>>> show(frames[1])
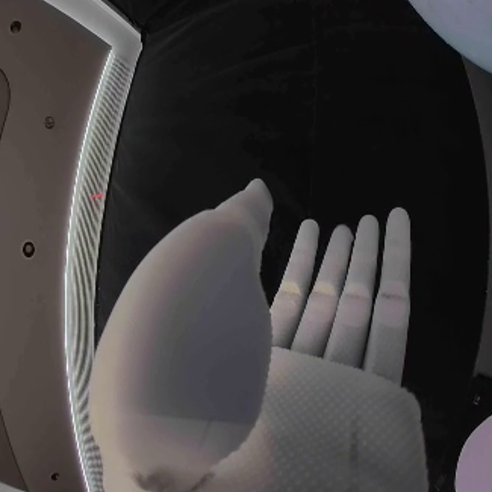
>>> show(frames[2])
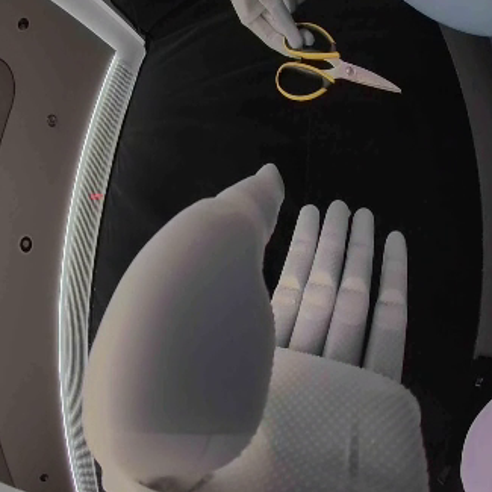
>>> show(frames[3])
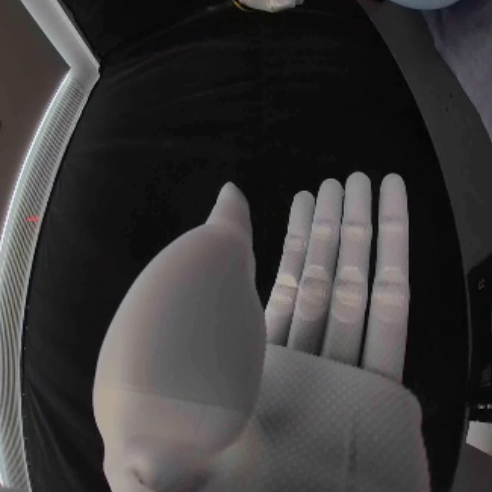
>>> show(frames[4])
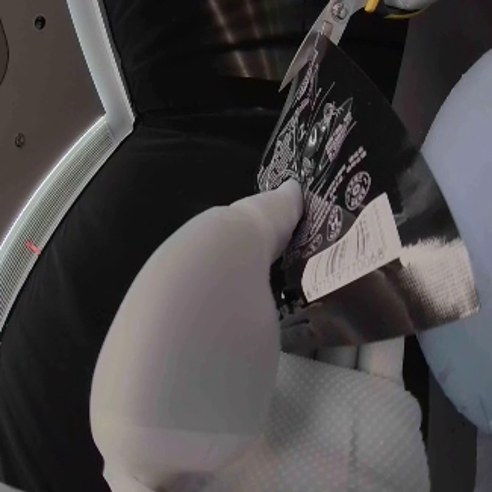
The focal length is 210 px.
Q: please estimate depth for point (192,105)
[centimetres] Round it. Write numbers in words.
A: One hundred fourteen centimetres.
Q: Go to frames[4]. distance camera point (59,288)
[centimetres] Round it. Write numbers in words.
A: Seventy-two centimetres.
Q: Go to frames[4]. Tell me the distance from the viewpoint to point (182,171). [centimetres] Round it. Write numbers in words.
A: One hundred one centimetres.
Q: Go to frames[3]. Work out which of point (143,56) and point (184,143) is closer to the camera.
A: Point (184,143).
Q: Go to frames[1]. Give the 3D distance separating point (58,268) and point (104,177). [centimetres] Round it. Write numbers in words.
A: Fifty-three centimetres.
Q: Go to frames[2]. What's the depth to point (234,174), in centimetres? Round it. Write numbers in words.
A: Seventy-two centimetres.
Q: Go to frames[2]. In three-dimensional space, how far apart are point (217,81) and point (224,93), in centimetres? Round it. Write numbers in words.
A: Nine centimetres.
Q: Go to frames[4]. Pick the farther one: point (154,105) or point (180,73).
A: Point (154,105).
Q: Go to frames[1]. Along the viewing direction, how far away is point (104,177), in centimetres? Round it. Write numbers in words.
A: One hundred ten centimetres.
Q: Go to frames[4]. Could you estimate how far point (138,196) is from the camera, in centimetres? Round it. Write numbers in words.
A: Ninety-six centimetres.
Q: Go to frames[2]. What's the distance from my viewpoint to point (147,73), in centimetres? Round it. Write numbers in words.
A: One hundred eleven centimetres.
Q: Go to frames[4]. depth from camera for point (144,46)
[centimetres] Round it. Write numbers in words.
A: Eighty-eight centimetres.
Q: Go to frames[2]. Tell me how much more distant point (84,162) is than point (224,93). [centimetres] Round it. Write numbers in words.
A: Nineteen centimetres.
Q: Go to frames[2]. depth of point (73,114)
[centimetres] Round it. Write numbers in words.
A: Eighty-seven centimetres.
